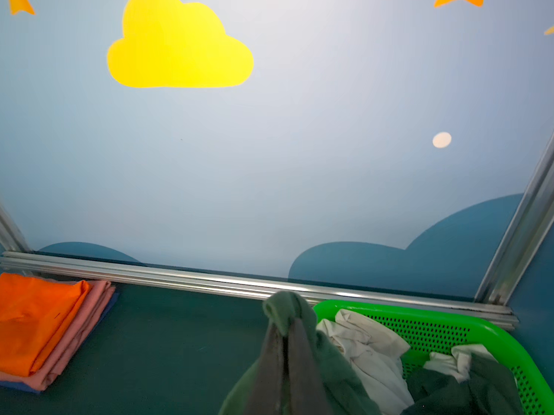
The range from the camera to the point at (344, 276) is 57.6cm.
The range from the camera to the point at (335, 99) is 38.4cm.
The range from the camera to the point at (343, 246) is 53.3cm.
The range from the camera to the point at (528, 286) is 45.7cm.
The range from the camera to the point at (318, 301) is 56.2cm.
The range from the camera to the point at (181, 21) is 36.7cm.
